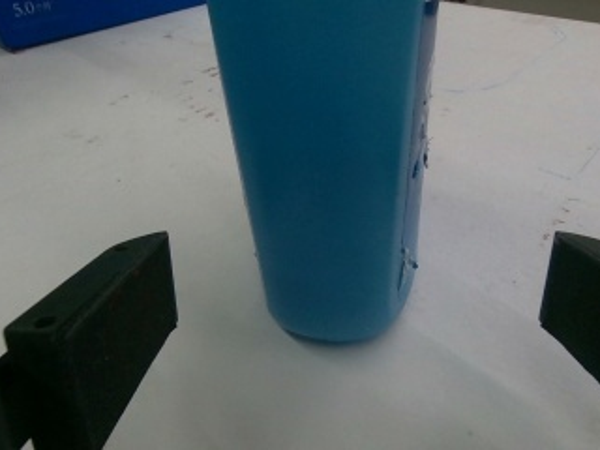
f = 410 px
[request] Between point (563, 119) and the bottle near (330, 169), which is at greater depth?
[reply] Point (563, 119)
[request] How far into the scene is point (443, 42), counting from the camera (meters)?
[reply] 0.327 m
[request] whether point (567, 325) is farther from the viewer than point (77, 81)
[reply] No
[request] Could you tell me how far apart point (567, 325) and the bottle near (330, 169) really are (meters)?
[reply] 0.059 m
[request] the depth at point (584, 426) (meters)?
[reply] 0.101 m
